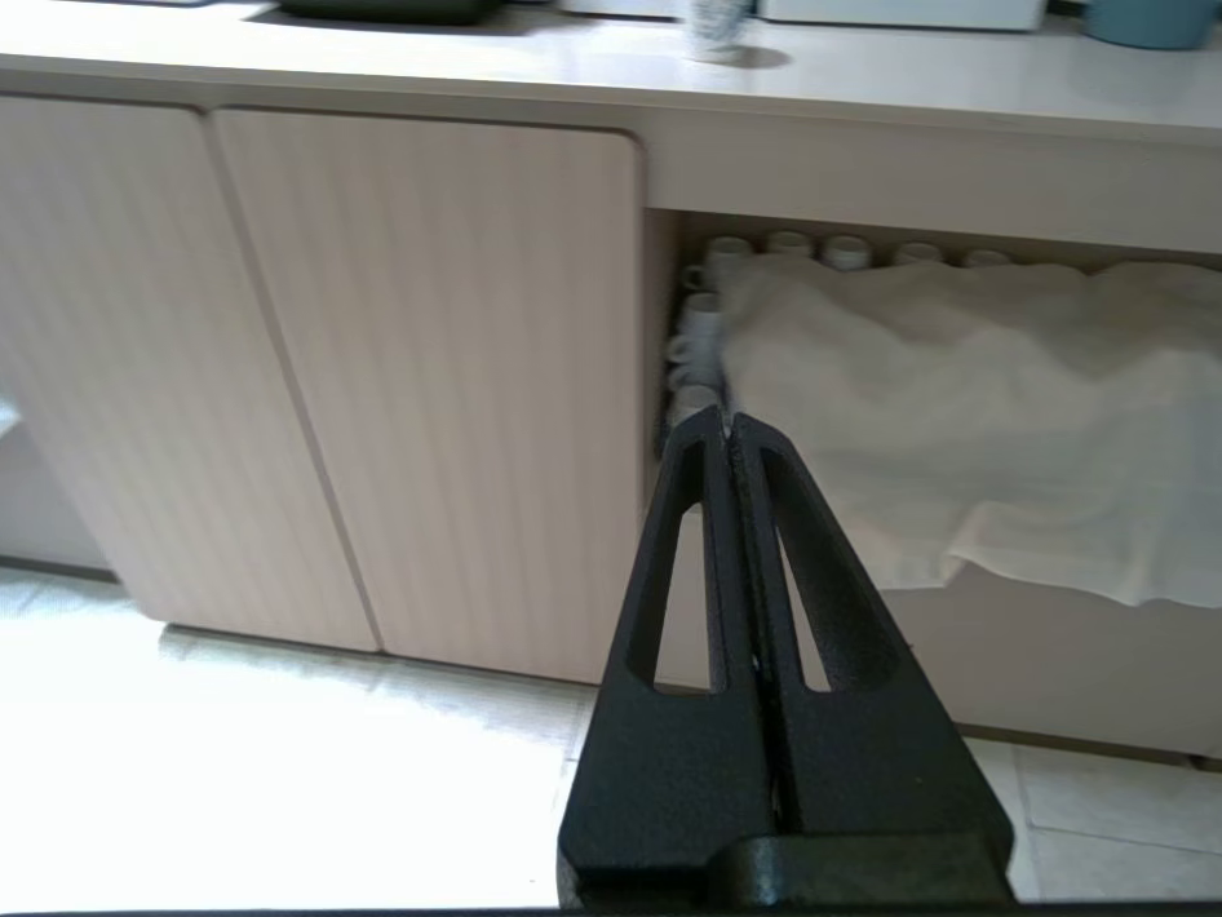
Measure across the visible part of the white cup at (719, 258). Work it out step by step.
Real size ≈ 8.9 cm
Edges: (691, 288), (741, 237)
Apparent size = √((741 - 691)² + (288 - 237)²) = 71 px
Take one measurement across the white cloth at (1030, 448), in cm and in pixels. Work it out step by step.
Real size ≈ 37.7 cm
Edges: (1026, 581), (1037, 266)
Apparent size = √((1037 - 1026)² + (581 - 266)²) = 315 px
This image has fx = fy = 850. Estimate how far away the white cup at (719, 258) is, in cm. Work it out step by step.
Depth = focal length × real size / apparent size = 850 × 8.9 / 71 = 106.5 cm
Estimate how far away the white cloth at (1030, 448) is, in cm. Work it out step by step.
Depth = focal length × real size / apparent size = 850 × 37.7 / 315 = 101.7 cm
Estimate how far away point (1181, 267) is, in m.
1.013
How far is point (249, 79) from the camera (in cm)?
73.6
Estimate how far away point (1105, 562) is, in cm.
96.2
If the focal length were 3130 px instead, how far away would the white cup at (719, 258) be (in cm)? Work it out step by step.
Depth = focal length × real size / apparent size = 3130 × 8.9 / 71 = 392.4 cm
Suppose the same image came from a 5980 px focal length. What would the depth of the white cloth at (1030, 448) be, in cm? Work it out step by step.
Depth = focal length × real size / apparent size = 5980 × 37.7 / 315 = 715.7 cm
